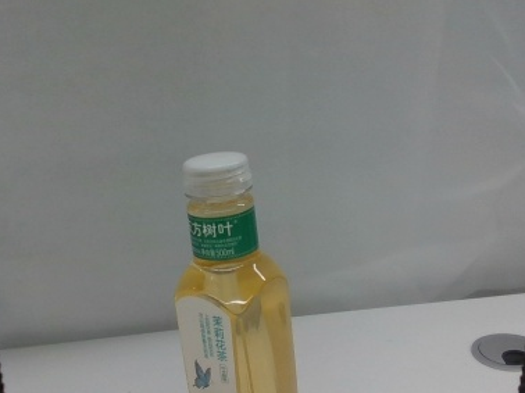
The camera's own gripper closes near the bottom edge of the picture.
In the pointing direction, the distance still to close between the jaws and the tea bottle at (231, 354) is 20.9 cm.
